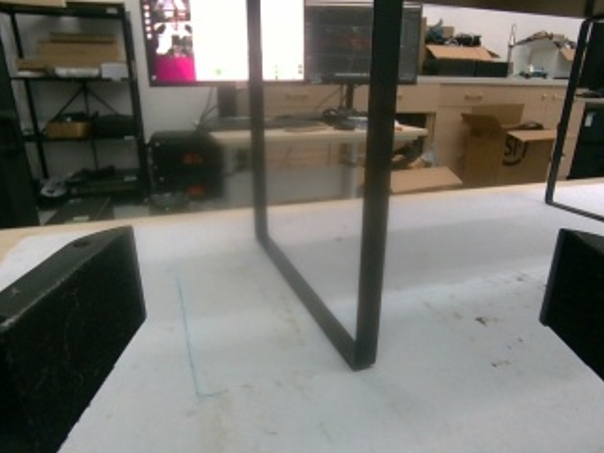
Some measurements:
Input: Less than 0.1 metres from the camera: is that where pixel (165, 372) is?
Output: No.
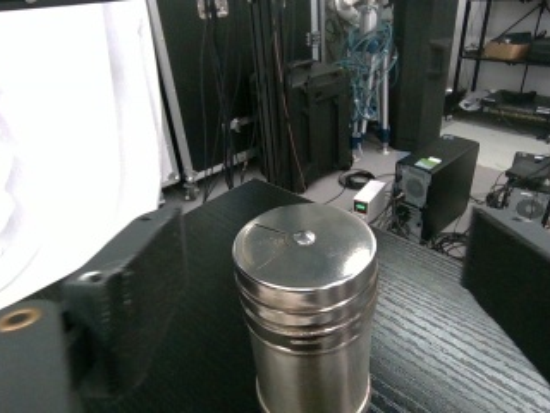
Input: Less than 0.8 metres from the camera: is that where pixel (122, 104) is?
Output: No.
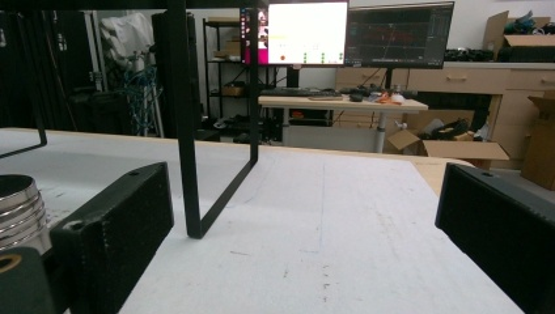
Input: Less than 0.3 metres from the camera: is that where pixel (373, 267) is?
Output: Yes.
